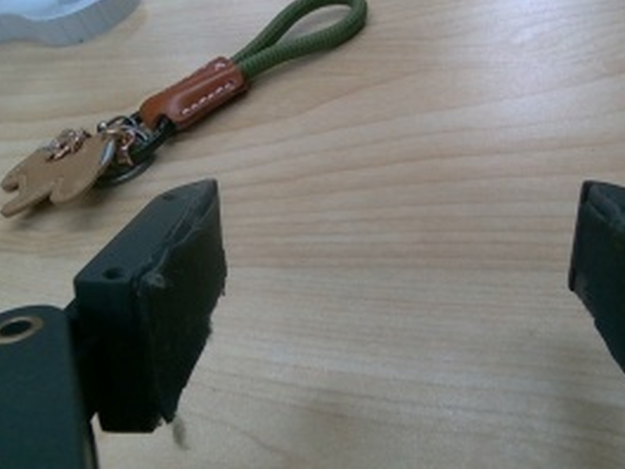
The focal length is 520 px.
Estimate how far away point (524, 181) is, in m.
0.149
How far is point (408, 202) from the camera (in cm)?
15.2
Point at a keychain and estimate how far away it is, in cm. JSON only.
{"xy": [105, 157], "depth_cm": 17.3}
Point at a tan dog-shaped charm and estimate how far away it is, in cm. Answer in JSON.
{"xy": [62, 166], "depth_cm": 18.2}
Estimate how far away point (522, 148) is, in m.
0.158
